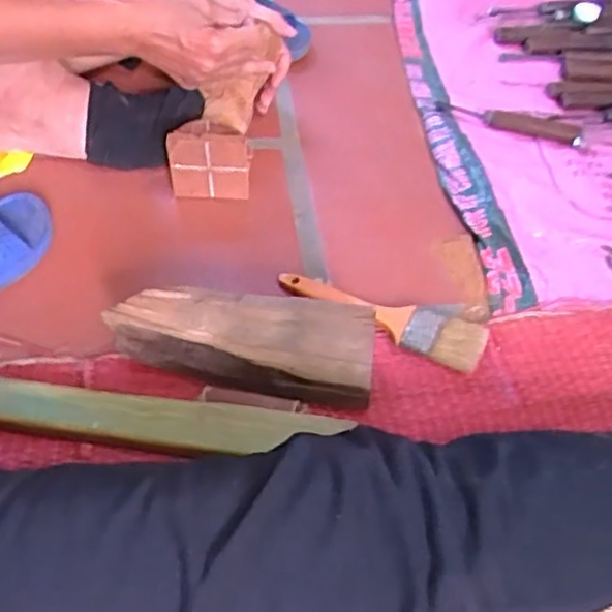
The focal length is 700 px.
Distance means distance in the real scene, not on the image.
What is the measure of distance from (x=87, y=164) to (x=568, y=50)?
0.58m

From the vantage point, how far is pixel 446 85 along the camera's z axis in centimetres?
78.9

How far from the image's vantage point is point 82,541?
339 millimetres

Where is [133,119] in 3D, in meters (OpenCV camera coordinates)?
(-0.167, -0.181, 0.678)

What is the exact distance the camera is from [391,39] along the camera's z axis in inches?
33.41

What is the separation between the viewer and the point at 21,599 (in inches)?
12.82

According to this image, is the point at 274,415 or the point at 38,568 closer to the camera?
the point at 38,568

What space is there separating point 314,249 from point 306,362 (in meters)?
0.18

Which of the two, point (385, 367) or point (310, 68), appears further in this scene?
point (310, 68)

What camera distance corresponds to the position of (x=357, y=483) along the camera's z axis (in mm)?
367

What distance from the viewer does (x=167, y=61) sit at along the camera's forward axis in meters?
0.63

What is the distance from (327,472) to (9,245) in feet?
1.22

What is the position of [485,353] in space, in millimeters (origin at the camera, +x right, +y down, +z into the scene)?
(144, 38, 561)

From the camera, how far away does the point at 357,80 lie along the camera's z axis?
77.7 centimetres

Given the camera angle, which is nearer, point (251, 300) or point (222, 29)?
point (251, 300)

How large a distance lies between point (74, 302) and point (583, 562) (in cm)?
42.5

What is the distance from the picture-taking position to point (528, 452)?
1.396ft

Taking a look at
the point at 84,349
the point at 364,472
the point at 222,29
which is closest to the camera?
the point at 364,472

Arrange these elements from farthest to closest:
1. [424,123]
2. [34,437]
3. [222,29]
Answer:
[424,123]
[222,29]
[34,437]

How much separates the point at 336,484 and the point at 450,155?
0.44 meters

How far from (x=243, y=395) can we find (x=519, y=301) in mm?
254

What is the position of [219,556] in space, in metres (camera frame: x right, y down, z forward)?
(-0.042, 0.122, 0.343)

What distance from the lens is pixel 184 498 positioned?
35.7 centimetres
